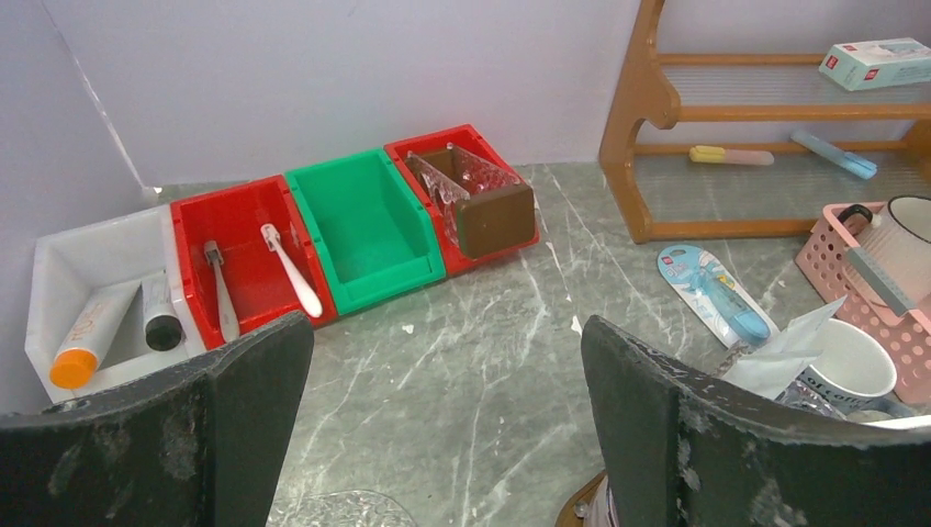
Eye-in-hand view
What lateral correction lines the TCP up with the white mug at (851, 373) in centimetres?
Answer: 31.4 cm to the right
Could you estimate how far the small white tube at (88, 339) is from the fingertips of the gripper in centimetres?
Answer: 41.1 cm
